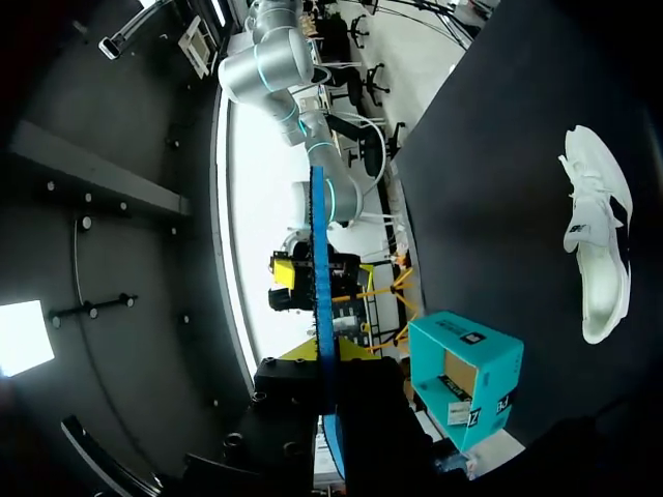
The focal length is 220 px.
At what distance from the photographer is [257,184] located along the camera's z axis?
325.9 cm

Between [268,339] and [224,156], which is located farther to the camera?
[268,339]

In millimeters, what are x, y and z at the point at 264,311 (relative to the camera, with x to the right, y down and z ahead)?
(-1013, 894, 3241)

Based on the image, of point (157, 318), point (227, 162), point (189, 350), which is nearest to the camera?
point (157, 318)

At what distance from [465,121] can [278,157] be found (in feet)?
10.926

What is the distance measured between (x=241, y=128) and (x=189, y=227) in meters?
1.994

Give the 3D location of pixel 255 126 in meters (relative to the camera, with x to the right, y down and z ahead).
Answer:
(-1.325, -2.275, 3.280)

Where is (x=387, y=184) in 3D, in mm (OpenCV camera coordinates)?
(896, -1060, 3157)

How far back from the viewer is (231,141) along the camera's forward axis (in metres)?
3.254

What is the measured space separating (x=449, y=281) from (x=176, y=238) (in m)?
3.467

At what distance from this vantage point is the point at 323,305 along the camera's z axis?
0.091 m

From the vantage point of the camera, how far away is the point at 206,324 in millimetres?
2821

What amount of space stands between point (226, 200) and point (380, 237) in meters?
2.368

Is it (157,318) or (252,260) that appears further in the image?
(252,260)

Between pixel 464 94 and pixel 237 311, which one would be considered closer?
pixel 464 94

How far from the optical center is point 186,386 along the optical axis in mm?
2104

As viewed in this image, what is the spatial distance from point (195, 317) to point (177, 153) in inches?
106.22

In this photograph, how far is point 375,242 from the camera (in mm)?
3214

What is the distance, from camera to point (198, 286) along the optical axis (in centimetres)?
281.3

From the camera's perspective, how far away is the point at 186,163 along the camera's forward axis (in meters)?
2.774

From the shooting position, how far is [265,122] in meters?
3.287

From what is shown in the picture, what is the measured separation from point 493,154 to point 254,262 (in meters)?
3.290

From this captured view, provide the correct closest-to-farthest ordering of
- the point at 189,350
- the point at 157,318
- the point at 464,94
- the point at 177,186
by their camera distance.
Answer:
1. the point at 464,94
2. the point at 157,318
3. the point at 189,350
4. the point at 177,186
